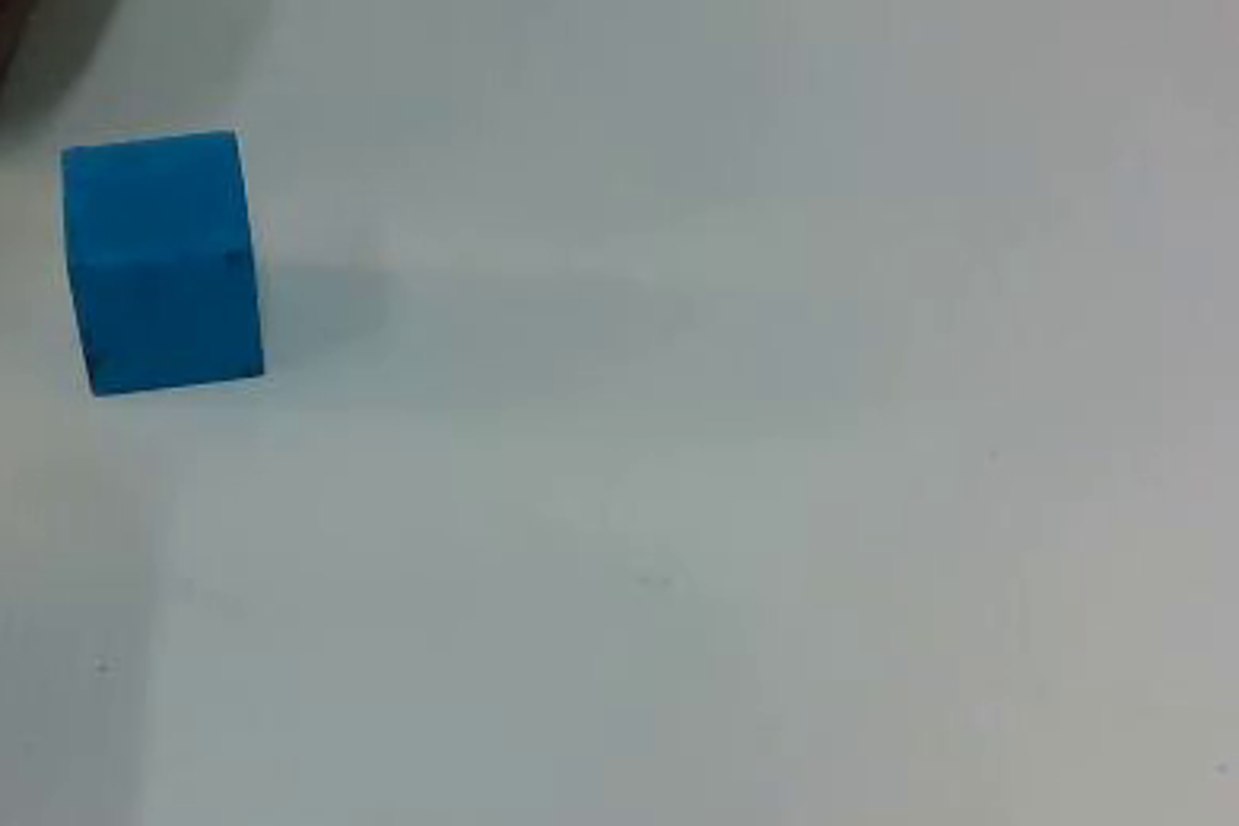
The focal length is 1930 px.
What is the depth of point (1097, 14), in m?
0.629
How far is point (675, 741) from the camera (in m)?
0.455
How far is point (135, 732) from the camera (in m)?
0.463
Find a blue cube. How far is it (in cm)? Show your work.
Location: (163, 274)
Edges: (147, 140), (175, 386)
Size in pixels = √((175 - 147)² + (386 - 140)²) = 248 px
Real size ≈ 6.7 cm
Distance from the camera = focal length × real size / size in pixels = 1930 × 6.7 / 248 = 52.1 cm
